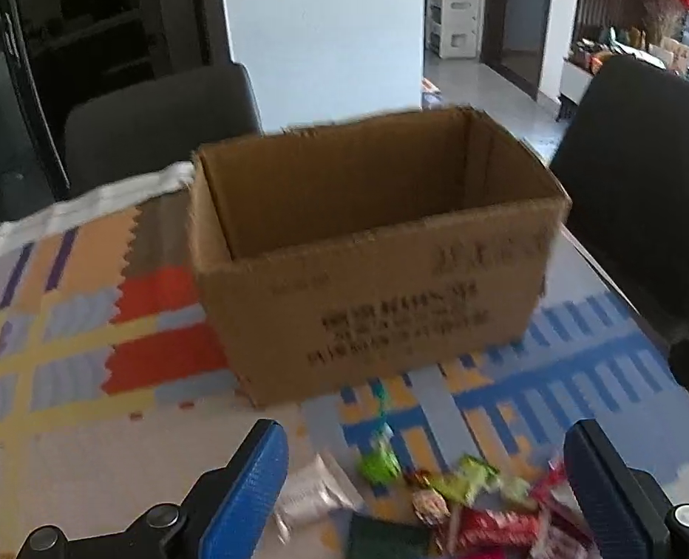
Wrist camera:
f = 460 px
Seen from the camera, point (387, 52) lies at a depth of 1312 mm.
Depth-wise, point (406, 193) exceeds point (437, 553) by 160 mm.
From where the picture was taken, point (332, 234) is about 416 mm away.
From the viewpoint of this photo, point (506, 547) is 237 mm away.
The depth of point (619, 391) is 308 mm.
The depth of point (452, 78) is 2946 mm.
